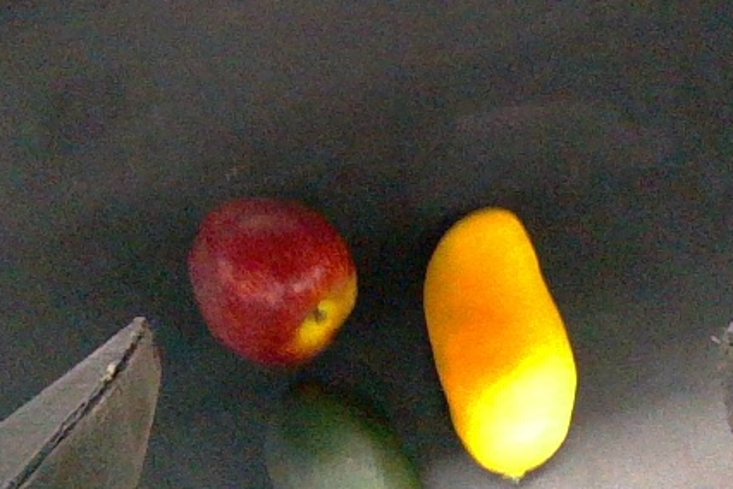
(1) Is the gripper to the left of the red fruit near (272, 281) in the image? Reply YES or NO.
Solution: NO.
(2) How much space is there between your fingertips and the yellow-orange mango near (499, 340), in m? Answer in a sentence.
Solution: Distance from the claw tips to the yellow-orange mango near (499, 340) is estimated at 0.173 meters.
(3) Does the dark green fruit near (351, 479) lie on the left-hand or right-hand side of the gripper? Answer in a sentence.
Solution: To line up with the dark green fruit near (351, 479), the gripper must shift left.
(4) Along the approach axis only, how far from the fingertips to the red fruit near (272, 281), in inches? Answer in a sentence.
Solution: Along the tool axis, the red fruit near (272, 281) sits beyond the tool tip by 5.7 inches.
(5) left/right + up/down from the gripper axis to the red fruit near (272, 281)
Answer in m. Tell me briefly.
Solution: Go 0.046 meters to the left and 0.103 meters down.
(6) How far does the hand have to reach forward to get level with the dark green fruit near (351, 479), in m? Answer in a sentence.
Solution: The axial distance from the jaws to the dark green fruit near (351, 479) is 0.091 meters.
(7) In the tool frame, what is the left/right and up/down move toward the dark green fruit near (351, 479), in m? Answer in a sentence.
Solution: The gripper should go 0.014 meters to the left and 0.156 meters down.
